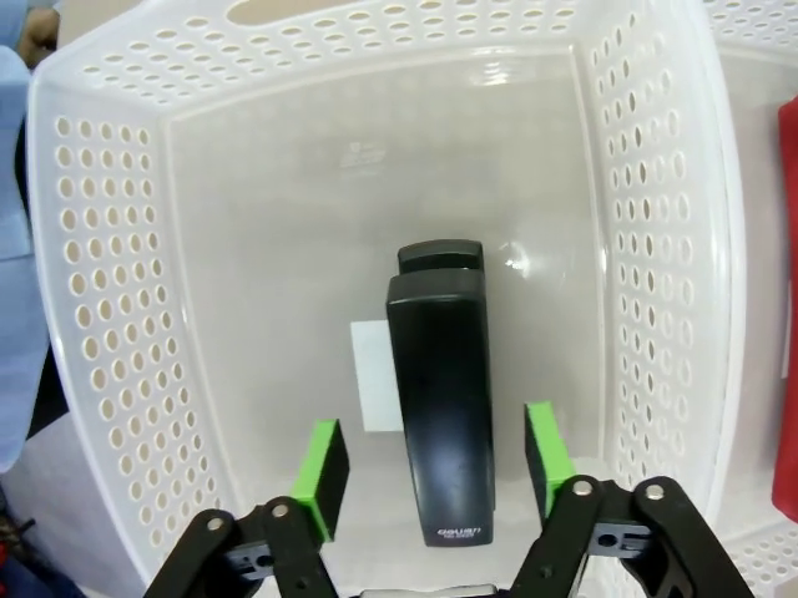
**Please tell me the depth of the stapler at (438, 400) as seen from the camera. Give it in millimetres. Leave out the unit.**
135

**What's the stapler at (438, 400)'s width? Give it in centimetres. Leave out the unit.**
2.8

